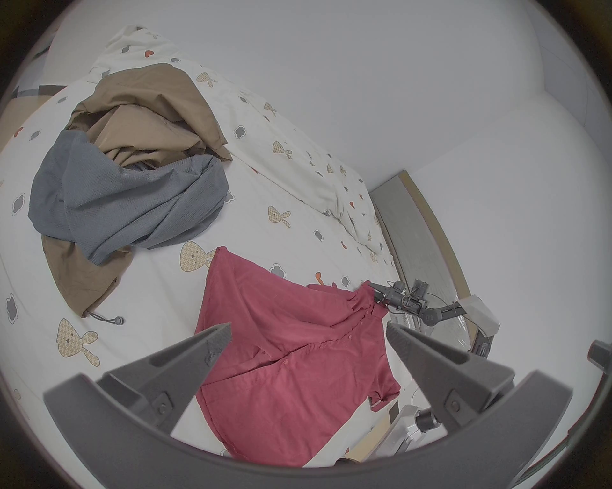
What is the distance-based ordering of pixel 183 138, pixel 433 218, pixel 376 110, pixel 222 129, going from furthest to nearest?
pixel 433 218 > pixel 376 110 > pixel 222 129 > pixel 183 138

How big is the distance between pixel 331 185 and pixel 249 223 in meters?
0.395

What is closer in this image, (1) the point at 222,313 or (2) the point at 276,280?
(1) the point at 222,313

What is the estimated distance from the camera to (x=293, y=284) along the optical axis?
1.160 feet

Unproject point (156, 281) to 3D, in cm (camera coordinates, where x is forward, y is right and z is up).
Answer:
(20.6, -23.9, -5.8)

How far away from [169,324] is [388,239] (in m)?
1.375

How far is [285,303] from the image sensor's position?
32.6cm

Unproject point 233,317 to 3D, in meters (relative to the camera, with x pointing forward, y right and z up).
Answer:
(0.251, -0.122, -0.121)

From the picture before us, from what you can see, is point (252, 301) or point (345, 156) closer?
point (252, 301)

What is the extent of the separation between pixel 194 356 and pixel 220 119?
66.6 centimetres

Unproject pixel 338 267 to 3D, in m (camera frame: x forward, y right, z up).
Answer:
(0.586, 0.116, -0.078)

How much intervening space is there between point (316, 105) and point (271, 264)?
901mm

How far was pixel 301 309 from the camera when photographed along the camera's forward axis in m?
0.345

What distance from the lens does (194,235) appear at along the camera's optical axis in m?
0.277

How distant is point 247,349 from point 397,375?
2.321 feet

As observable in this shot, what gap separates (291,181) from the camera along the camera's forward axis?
1.889 feet

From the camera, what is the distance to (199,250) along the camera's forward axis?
28.2cm

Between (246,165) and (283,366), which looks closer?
(283,366)

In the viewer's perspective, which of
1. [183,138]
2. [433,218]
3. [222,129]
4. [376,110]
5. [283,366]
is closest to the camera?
[183,138]

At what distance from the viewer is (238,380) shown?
8.43 inches

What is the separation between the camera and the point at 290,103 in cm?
71.6

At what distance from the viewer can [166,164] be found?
0.648 feet

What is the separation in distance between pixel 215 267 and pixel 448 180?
5.548 ft
